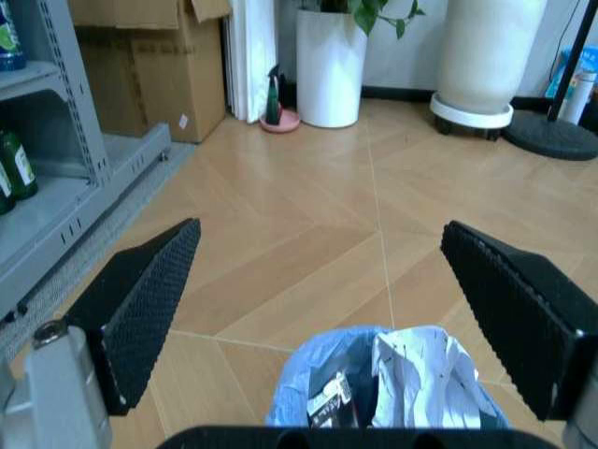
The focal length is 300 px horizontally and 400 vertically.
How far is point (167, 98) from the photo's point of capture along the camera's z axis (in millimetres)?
1383

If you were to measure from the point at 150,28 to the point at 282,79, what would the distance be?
2.883 ft

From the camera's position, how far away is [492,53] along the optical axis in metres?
1.364

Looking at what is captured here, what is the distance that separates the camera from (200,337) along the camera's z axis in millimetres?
706

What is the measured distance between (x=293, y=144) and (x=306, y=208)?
0.455m

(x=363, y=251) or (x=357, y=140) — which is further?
(x=357, y=140)

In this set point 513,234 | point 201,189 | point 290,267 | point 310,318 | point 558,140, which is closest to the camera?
point 310,318

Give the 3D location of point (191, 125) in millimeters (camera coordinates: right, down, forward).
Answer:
(-498, -350, 1422)

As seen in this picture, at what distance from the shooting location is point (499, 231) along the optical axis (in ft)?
3.293

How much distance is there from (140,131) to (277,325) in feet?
3.767

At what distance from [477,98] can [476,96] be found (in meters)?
0.011

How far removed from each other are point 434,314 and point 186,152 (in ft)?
3.738

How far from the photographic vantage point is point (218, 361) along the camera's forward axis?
665 millimetres

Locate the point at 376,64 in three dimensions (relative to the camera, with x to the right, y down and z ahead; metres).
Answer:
(0.500, -0.778, 1.957)

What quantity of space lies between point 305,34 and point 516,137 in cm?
110.9

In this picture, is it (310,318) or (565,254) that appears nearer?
(310,318)

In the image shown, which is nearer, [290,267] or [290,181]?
[290,267]

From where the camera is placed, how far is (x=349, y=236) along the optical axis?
97.9 cm

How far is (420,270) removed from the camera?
871 millimetres

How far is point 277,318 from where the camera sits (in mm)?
746

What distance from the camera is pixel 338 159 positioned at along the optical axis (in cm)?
136.4

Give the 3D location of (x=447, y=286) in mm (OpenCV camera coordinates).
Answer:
(404, 123, 829)

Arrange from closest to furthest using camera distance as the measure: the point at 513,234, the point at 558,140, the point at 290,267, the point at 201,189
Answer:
the point at 290,267
the point at 513,234
the point at 201,189
the point at 558,140
